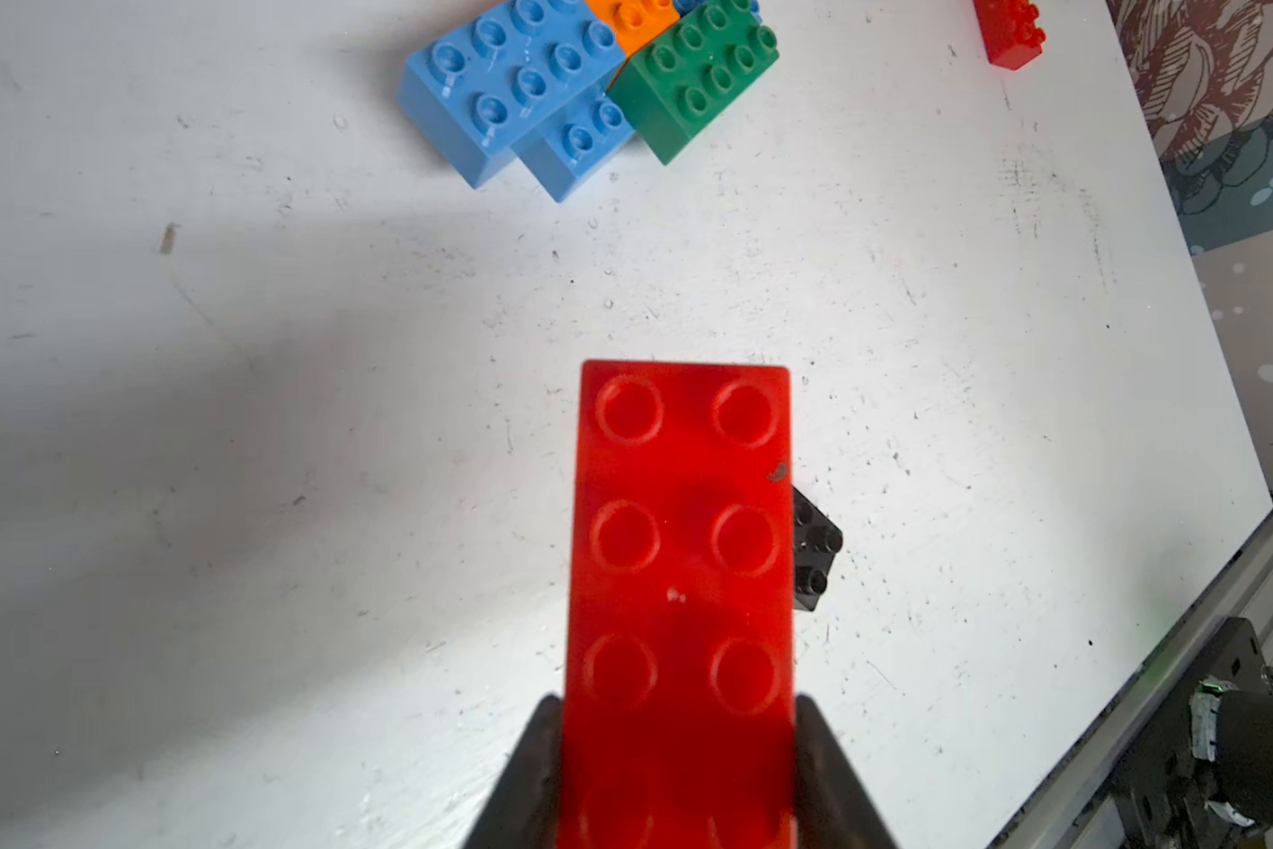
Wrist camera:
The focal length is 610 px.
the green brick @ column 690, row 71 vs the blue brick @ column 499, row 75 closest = blue brick
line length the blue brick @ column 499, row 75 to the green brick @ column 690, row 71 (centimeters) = 7.3
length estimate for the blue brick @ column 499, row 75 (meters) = 0.069
